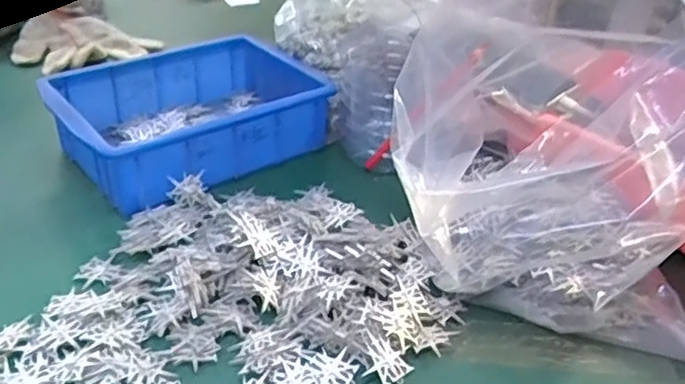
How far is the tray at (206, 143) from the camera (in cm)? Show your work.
Endpoints: (64, 153), (313, 69)
True size ~ 26.1 cm
Size in the image = sqrt((313 - 64)**2 + (153 - 69)**2) = 263 px
Focal length ~ 640 px
Depth = focal length * true size / size in the image = 640 * 26.1 / 263 = 63.5 cm
